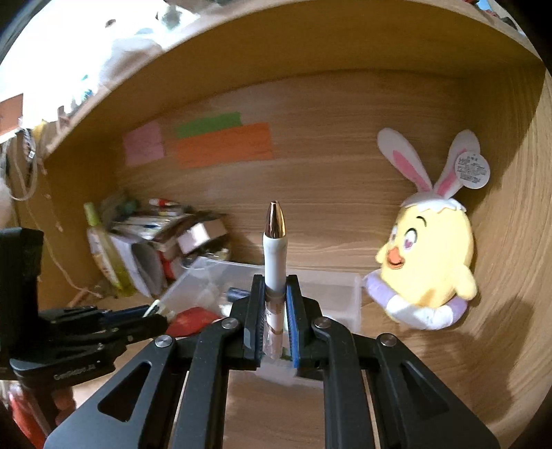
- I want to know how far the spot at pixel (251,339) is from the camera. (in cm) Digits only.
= 7.2
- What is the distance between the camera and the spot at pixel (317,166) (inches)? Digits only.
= 12.8
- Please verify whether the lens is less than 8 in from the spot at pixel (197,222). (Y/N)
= N
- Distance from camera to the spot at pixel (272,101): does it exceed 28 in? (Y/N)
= N
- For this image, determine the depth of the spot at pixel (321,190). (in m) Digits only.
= 0.344
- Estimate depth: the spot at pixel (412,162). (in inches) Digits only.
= 9.4
